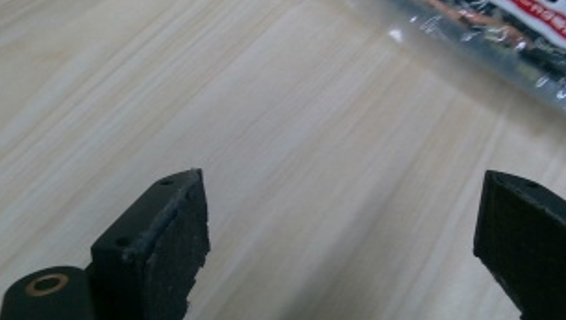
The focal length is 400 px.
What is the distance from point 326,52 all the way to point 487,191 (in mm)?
103

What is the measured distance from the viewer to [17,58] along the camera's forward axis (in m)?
0.160

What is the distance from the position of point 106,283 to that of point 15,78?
4.87 inches

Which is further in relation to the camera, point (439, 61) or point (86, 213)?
point (439, 61)

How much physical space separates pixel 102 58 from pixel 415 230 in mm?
137

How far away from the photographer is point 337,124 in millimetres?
159

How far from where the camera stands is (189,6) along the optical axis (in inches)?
7.05

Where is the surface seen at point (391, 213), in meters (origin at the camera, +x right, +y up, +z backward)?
(0.040, -0.020, -0.145)

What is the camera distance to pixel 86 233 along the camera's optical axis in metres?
0.133

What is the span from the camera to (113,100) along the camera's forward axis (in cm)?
15.5

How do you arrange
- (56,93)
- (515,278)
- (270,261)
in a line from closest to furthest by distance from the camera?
(515,278), (270,261), (56,93)

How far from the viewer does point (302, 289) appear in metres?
0.131

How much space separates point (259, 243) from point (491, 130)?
0.354 ft

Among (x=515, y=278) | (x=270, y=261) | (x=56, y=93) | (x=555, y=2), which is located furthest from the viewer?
(x=555, y=2)

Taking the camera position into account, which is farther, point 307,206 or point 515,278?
point 307,206

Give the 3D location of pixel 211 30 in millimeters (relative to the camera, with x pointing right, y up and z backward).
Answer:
(-30, 55, -174)

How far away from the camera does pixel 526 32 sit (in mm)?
168

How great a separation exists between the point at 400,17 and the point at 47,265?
17.4 cm

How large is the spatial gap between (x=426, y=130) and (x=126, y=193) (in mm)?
117

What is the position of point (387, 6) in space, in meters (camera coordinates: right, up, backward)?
(0.050, 0.073, -0.190)

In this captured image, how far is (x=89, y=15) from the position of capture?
172 mm

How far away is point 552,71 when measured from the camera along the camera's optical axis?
0.162m
